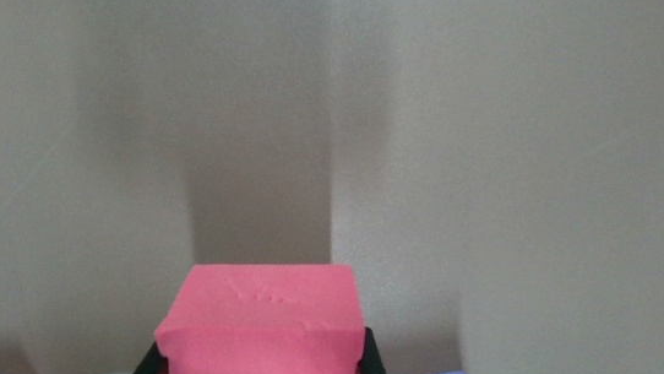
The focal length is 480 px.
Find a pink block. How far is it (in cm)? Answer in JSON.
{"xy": [261, 341], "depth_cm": 12.8}
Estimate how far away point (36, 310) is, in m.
0.24
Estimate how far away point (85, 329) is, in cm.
24.3
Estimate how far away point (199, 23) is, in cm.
22.0
